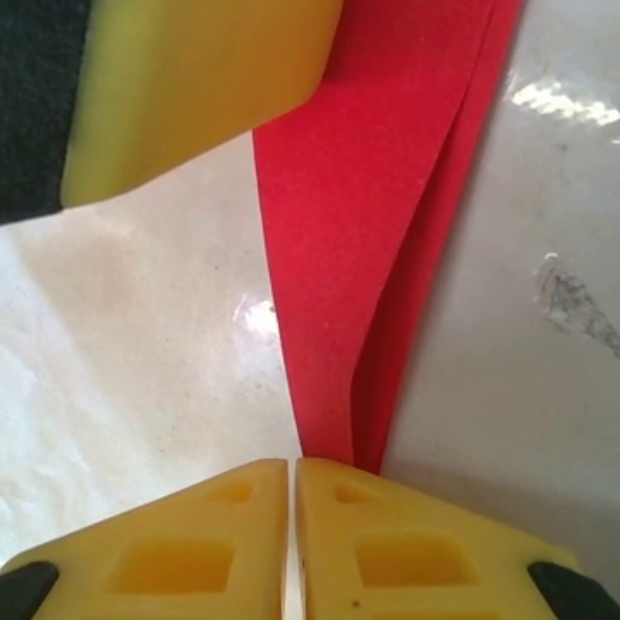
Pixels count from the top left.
How should the TCP move, along its own three axes, to reach the paper at pixel (378, 160)? Use cm.
=> I'd say 1.0 cm right, 4.5 cm up and 1.0 cm forward.
